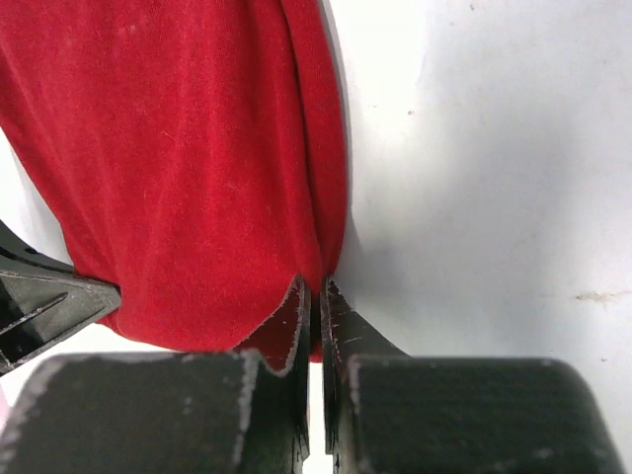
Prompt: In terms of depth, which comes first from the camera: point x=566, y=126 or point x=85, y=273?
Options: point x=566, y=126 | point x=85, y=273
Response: point x=566, y=126

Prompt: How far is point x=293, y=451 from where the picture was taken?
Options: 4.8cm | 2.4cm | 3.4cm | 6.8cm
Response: 6.8cm

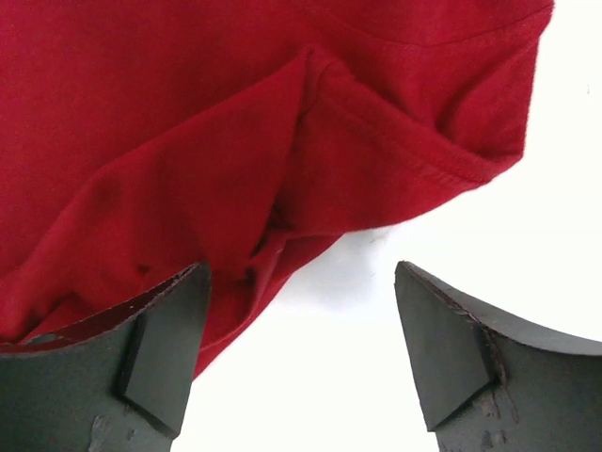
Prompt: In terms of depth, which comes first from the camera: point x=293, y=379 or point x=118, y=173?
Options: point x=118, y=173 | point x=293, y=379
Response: point x=118, y=173

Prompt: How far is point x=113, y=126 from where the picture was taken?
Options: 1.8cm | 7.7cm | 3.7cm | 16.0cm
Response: 16.0cm

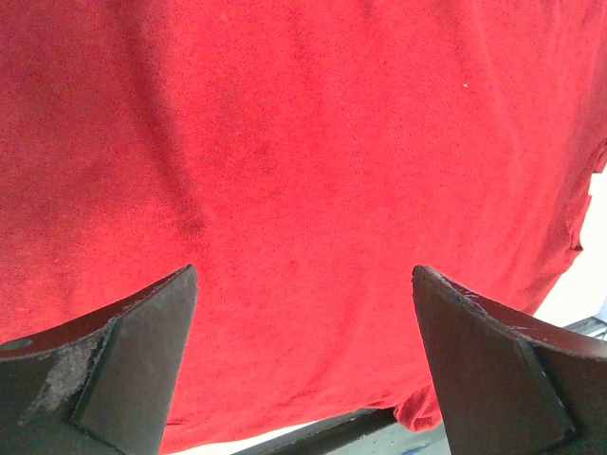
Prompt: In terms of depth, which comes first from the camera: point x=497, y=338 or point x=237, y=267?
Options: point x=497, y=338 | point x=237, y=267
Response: point x=497, y=338

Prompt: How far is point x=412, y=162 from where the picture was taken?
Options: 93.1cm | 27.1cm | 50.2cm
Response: 27.1cm

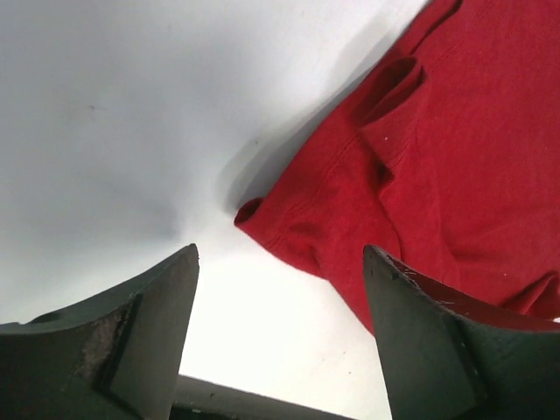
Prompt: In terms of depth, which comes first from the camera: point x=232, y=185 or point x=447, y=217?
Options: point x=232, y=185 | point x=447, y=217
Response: point x=232, y=185

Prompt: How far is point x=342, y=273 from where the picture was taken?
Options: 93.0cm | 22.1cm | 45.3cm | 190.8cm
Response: 22.1cm

